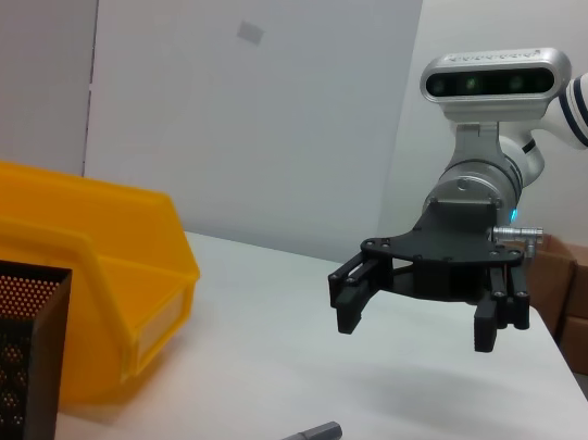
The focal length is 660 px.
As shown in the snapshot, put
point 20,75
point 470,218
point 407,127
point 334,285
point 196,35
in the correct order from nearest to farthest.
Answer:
point 334,285 → point 470,218 → point 20,75 → point 196,35 → point 407,127

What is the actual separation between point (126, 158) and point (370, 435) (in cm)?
56.9

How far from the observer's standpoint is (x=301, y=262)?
82.6 cm

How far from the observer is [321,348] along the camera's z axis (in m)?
0.594

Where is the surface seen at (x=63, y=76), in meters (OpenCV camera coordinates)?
(-0.283, -0.177, 0.813)

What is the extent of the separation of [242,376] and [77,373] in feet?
0.445

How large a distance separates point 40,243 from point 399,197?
280.9cm

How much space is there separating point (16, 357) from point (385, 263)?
0.209m

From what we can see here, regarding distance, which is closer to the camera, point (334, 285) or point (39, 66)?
point (334, 285)

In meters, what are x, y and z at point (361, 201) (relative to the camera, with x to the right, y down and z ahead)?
(0.090, -0.025, 0.879)

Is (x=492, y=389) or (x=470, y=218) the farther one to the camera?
(x=492, y=389)

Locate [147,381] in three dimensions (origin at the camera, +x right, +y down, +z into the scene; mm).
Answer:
(-107, 119, 488)

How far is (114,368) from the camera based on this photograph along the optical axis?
42.4 centimetres

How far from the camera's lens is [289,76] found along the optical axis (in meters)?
0.852

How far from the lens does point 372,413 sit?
49.7 centimetres

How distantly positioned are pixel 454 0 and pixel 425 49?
0.218m

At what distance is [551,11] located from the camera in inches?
103.08

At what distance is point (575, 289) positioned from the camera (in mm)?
2689

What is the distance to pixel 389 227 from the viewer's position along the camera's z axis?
3.171m

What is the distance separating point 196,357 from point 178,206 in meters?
0.403

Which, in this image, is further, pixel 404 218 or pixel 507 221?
pixel 404 218

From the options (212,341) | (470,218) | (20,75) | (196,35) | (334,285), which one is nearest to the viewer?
(334,285)

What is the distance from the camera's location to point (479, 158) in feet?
1.582
